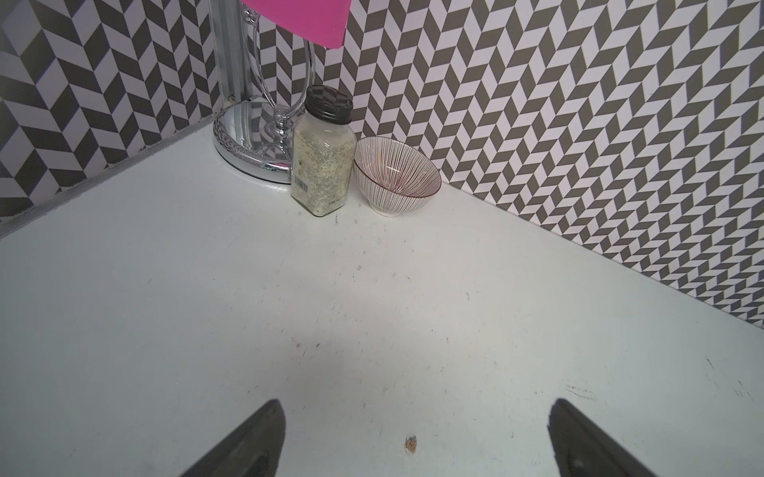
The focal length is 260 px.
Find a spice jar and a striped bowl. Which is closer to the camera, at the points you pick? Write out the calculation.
Spice jar: at (324, 138), depth ~ 25.1 cm
Striped bowl: at (396, 174), depth ~ 37.6 cm
Comparison: 25.1 < 37.6
Answer: spice jar
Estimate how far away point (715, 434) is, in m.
0.336
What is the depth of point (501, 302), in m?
0.338
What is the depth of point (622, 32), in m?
0.337
